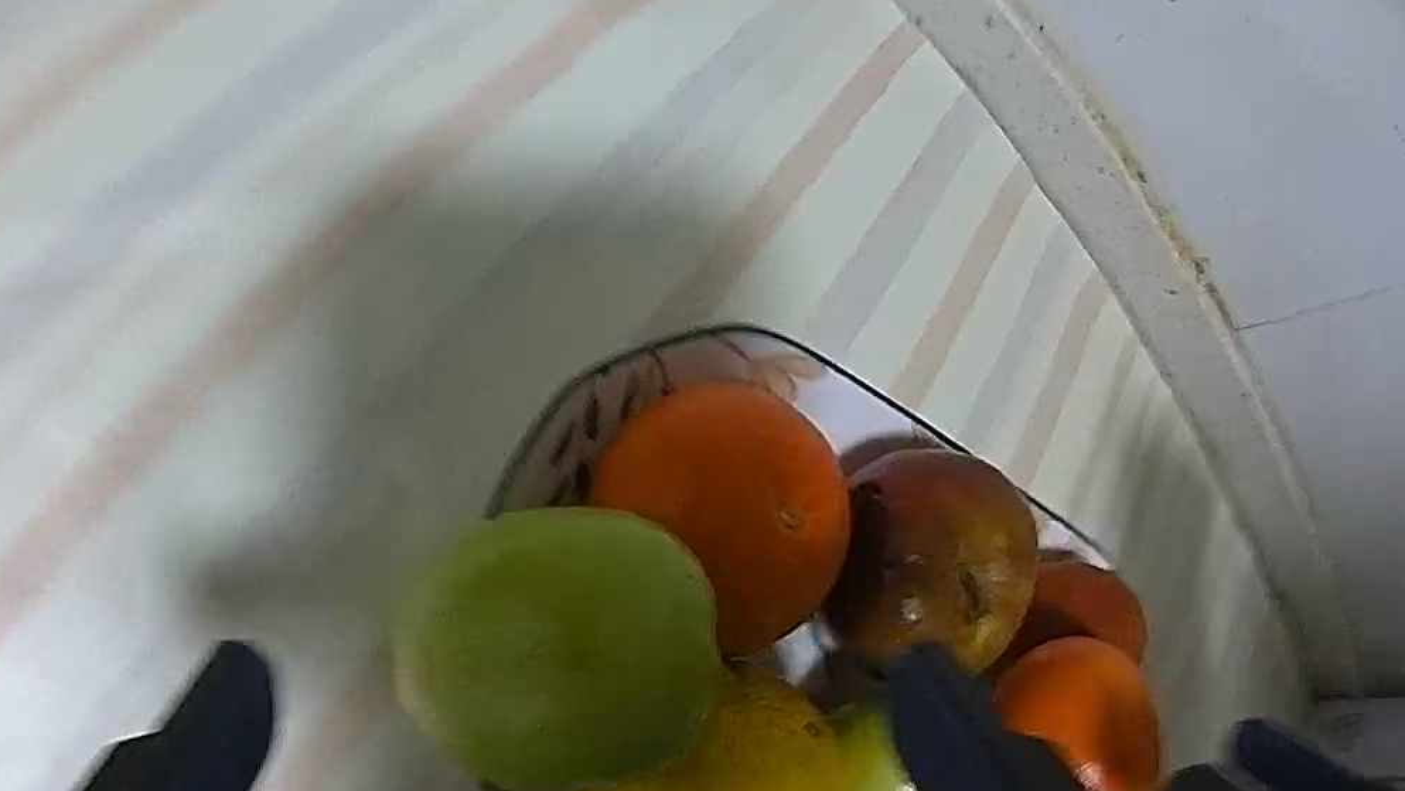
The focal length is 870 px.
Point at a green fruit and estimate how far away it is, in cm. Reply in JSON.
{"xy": [558, 647], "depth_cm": 13.6}
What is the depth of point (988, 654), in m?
0.202
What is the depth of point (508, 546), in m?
0.143
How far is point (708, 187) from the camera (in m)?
0.265
